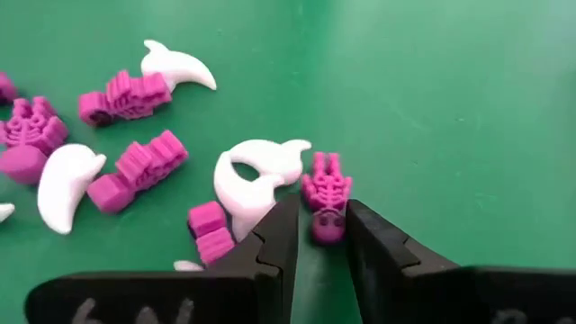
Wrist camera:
Guess how far the purple skeleton trinket at pixel (326, 206) is from the lens. Round it.
4 inches
Depth to the surface at (187, 197), please. Round it.
4 inches
Camera-to-surface at (136, 172) range? Round it.
4 inches
Distance of the surface at (160, 219) from the lens? Round it.
4 inches
